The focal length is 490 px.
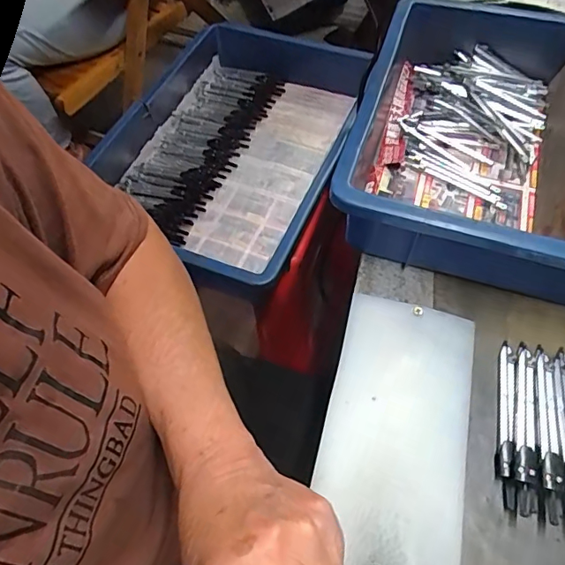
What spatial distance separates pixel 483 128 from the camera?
18.34 inches

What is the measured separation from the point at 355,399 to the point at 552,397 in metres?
0.13

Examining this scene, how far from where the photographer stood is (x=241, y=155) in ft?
2.25

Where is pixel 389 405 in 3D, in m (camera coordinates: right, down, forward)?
(0.073, 0.084, 0.338)

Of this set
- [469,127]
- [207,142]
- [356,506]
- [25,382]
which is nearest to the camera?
[25,382]

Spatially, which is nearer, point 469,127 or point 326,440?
point 326,440

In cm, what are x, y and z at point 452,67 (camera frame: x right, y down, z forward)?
(17.0, -21.5, 49.3)

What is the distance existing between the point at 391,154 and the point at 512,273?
0.16m

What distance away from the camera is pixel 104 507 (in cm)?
26.4

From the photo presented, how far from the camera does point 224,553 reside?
21.1 cm

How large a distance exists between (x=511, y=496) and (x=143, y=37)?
3.488ft

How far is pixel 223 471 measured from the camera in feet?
0.85

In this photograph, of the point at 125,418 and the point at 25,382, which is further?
the point at 125,418

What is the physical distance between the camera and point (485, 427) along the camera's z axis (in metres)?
0.33

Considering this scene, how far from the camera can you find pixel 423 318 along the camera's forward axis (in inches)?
14.52

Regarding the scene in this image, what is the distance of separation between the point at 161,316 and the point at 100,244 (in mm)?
58

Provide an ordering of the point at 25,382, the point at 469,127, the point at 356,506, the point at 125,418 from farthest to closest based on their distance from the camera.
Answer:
the point at 469,127 → the point at 356,506 → the point at 125,418 → the point at 25,382

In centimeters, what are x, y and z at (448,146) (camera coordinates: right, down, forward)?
(15.5, -12.7, 46.1)

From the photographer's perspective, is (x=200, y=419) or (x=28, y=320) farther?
(x=200, y=419)

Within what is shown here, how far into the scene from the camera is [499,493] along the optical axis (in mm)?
314

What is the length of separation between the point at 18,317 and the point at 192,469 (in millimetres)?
118

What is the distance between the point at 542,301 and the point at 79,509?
349mm

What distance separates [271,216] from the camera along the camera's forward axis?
25.10 inches
